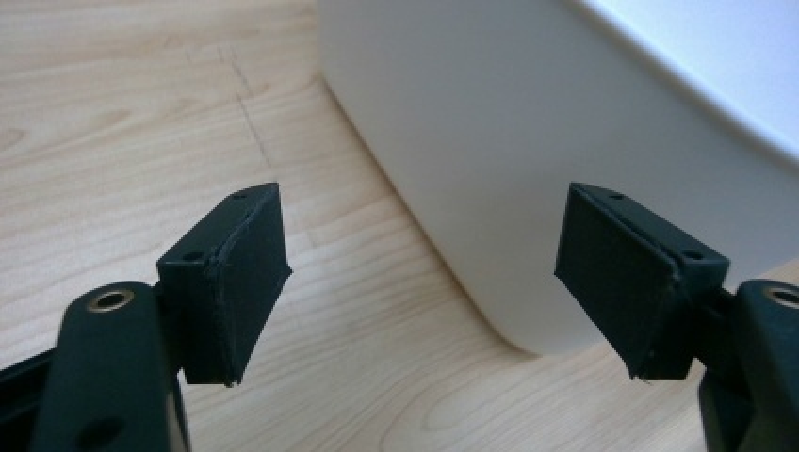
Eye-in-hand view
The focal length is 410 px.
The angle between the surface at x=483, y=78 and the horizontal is 88°.
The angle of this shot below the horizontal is 57°.
